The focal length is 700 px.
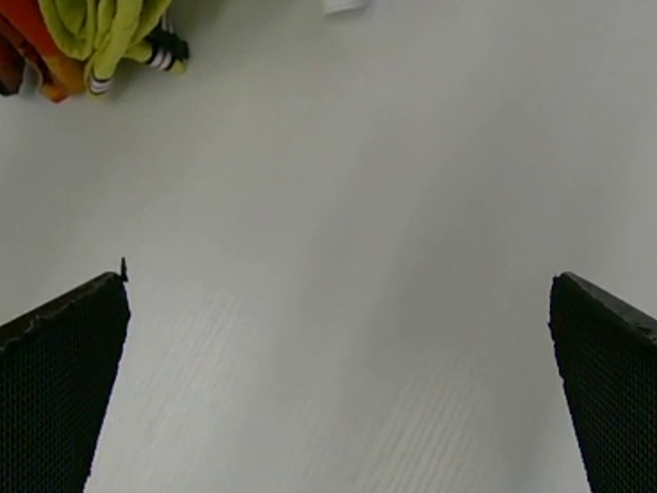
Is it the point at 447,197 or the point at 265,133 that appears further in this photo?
the point at 265,133

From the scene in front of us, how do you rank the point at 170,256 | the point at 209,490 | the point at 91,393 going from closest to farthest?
the point at 91,393
the point at 209,490
the point at 170,256

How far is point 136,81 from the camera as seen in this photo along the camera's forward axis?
1.699 feet

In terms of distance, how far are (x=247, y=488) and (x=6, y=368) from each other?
1.102 ft

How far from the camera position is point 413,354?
40.3cm

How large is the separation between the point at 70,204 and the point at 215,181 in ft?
0.37

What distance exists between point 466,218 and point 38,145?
329 mm

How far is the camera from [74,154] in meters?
0.52

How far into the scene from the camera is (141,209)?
486 mm

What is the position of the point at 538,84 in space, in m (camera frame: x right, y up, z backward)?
(0.129, 0.099, -0.420)

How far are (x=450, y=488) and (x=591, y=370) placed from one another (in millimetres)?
275

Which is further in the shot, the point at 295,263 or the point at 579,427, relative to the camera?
the point at 295,263

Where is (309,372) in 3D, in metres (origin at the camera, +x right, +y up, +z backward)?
(-0.011, -0.073, -0.419)

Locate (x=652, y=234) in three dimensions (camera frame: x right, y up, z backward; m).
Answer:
(0.178, 0.006, -0.378)

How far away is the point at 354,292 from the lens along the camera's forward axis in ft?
1.39

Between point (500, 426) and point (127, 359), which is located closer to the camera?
point (500, 426)

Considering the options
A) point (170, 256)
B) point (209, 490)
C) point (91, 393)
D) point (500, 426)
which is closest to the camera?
point (91, 393)

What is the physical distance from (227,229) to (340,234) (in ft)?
0.25

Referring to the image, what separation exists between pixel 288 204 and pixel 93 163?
0.523 ft

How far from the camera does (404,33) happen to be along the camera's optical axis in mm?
458

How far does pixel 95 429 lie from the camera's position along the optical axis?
0.14m

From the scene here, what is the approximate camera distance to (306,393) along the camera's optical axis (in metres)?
0.42

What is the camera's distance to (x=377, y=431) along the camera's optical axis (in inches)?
15.68
